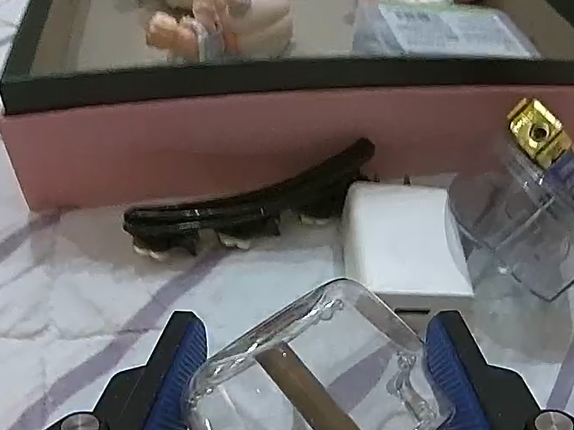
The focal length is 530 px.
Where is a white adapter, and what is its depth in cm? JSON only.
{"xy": [401, 245], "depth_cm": 17.3}
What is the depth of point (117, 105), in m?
0.16
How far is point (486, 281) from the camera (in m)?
0.19
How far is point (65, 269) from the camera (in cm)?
16.8
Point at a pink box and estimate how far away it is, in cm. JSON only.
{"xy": [289, 137], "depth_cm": 19.0}
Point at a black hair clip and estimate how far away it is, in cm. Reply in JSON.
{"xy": [247, 205], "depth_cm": 18.2}
